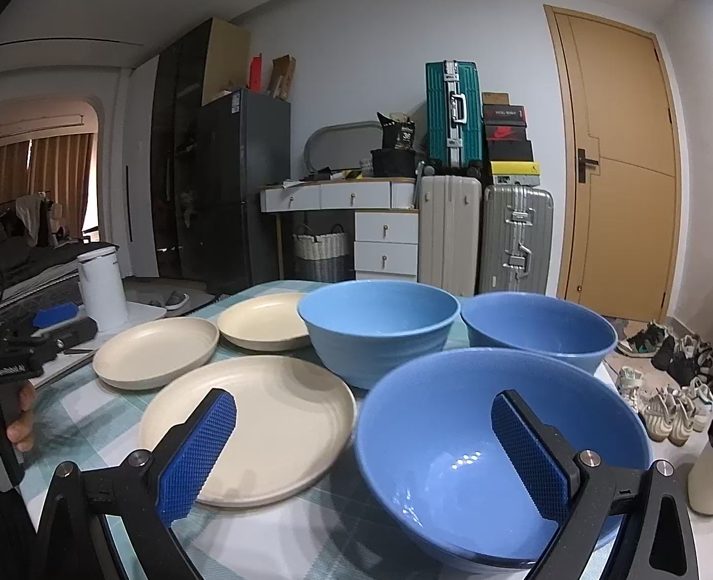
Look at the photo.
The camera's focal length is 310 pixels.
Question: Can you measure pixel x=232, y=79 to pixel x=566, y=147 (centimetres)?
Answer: 250.1 cm or so.

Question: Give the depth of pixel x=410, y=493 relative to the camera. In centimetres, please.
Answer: Roughly 16.4 cm.

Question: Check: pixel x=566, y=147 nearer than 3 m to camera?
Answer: yes

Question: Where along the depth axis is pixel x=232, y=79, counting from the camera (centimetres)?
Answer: 196.1 cm.

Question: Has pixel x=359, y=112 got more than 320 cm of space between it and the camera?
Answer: no

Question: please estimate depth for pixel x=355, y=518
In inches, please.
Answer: Roughly 6.4 in from the viewpoint.

